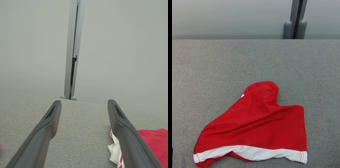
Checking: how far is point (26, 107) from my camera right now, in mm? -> Roughly 371mm.
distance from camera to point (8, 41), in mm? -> Roughly 682mm.
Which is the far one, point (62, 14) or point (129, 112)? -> Point (62, 14).
